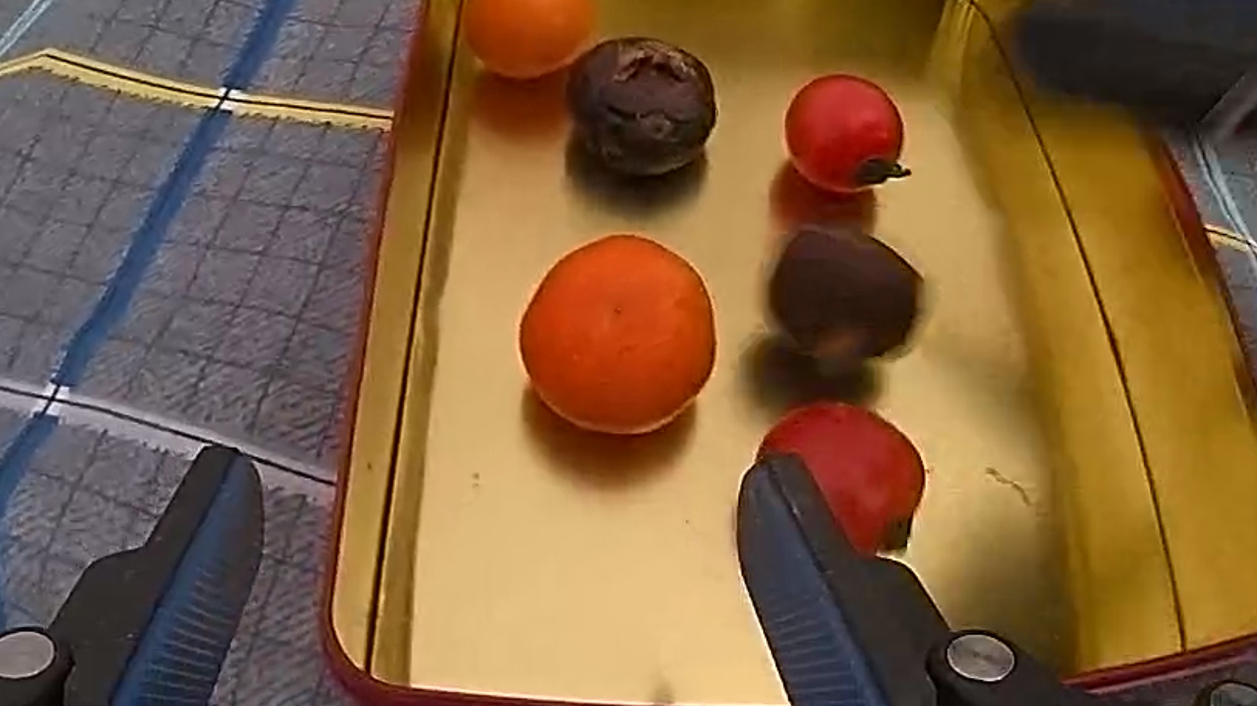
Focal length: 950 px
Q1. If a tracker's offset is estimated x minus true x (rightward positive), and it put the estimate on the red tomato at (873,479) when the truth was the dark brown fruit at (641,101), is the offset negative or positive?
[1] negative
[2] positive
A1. 2

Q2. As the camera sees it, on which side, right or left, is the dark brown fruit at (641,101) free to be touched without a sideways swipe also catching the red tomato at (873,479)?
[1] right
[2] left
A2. 2

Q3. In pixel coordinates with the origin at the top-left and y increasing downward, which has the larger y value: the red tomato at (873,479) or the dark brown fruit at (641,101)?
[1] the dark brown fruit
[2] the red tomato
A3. 2

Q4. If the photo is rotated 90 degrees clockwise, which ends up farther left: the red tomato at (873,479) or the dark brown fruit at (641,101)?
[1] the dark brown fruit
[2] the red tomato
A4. 2

